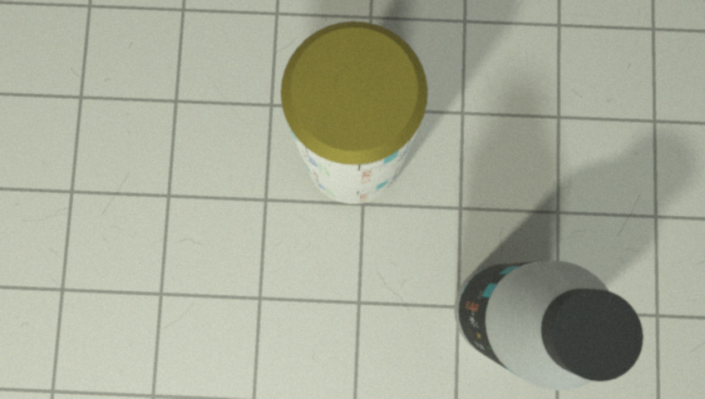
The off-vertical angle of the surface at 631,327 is 90°.
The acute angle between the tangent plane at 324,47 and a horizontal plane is 0°.
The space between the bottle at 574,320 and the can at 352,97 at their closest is 7 centimeters.
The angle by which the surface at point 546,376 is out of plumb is 24°.
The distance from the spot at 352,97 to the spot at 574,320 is 11 centimeters.
